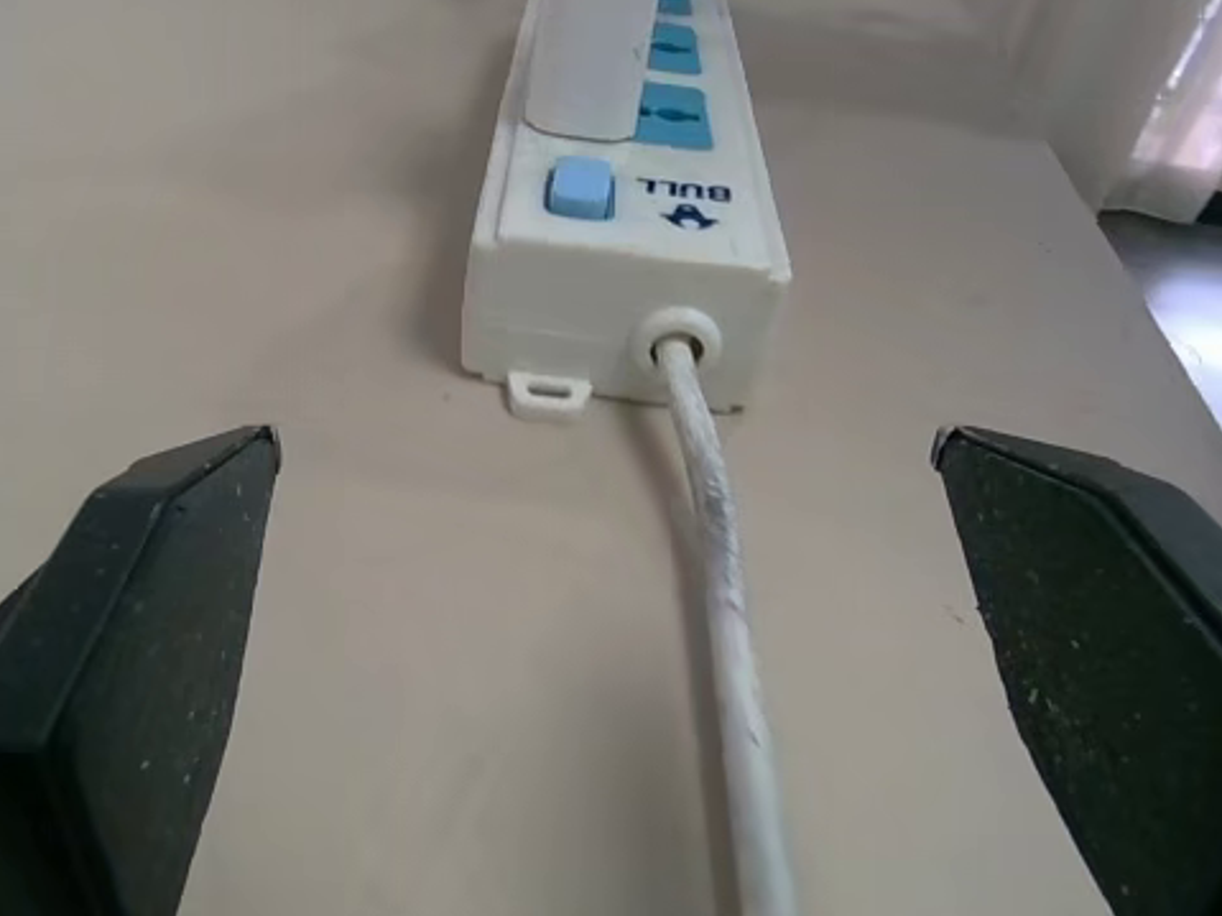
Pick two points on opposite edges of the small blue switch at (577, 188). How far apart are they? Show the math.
True size: about 1.3 cm
Opposite edges: (547, 188), (613, 188)
Size in pixels = 613 - 547 = 66 px
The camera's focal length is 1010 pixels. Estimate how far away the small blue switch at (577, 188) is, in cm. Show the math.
Distance = focal length * true size / size in pixels = 1010 * 1.3 / 66 = 19.9 cm
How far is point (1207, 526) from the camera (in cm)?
7.2
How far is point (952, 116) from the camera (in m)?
0.33
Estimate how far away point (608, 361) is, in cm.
19.8
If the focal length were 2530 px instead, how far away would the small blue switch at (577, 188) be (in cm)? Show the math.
Distance = focal length * true size / size in pixels = 2530 * 1.3 / 66 = 49.8 cm
